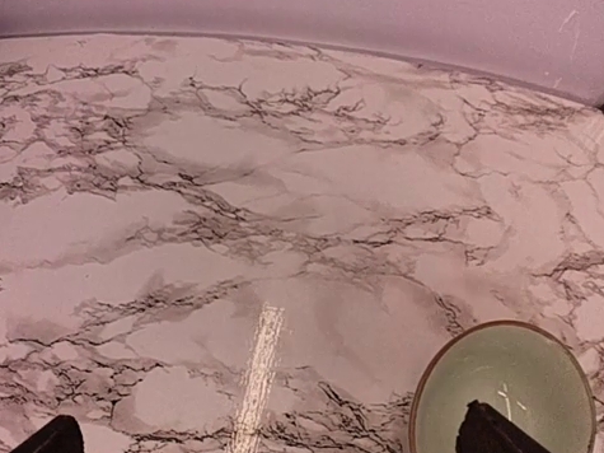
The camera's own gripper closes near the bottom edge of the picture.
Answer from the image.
Distance the end effector must still advance to draw level with the pale green bowl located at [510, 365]?
1. 0.101 metres
2. 0.064 metres
Answer: 1.
left or right of the gripper, the pale green bowl?
1. left
2. right
Answer: 2.
